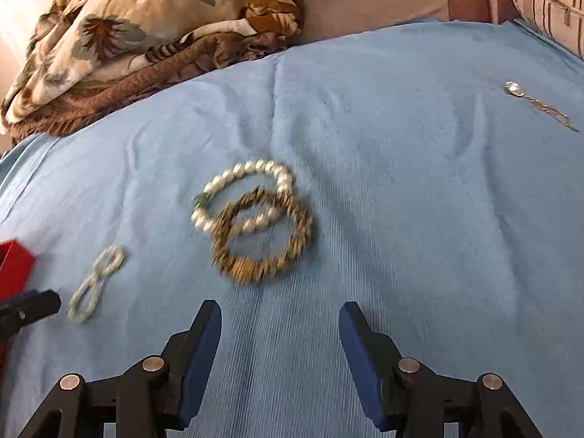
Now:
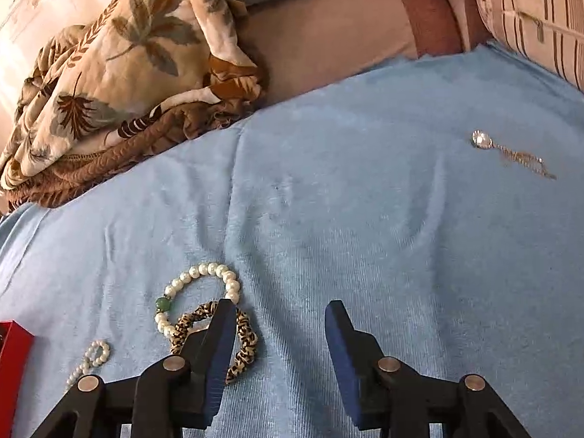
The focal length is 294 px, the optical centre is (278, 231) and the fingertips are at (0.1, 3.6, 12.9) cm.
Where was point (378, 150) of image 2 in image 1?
[421, 83]
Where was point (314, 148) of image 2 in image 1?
[358, 75]
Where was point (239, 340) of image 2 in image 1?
[293, 224]
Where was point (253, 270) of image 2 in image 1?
[308, 164]
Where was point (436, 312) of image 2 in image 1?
[494, 209]
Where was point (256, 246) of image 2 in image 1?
[307, 146]
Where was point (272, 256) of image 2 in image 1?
[325, 154]
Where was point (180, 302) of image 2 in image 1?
[221, 200]
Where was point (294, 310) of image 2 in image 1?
[351, 199]
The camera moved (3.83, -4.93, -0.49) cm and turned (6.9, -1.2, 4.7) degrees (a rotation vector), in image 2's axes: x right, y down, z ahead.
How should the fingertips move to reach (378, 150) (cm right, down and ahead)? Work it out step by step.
In image 1: (421, 83)
Lens distortion: too large to triangulate
Estimated depth ≈ 24.1 cm
Right of the camera ≈ 8.8 cm
Down from the camera ≈ -7.1 cm
From the fingertips = (right, down, depth) − fingertips = (8.8, -7.1, 24.1) − (0.1, 3.6, 12.9) = (8.7, -10.7, 11.2) cm
Between the fingers? no
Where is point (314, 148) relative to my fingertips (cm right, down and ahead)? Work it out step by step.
In image 1: (358, 75)
Lens distortion: too large to triangulate
Estimated depth ≈ 27.7 cm
Right of the camera ≈ 3.5 cm
Down from the camera ≈ -8.0 cm
From the fingertips = (right, down, depth) − fingertips = (3.5, -8.0, 27.7) − (0.1, 3.6, 12.9) = (3.4, -11.6, 14.8) cm
Between the fingers? no
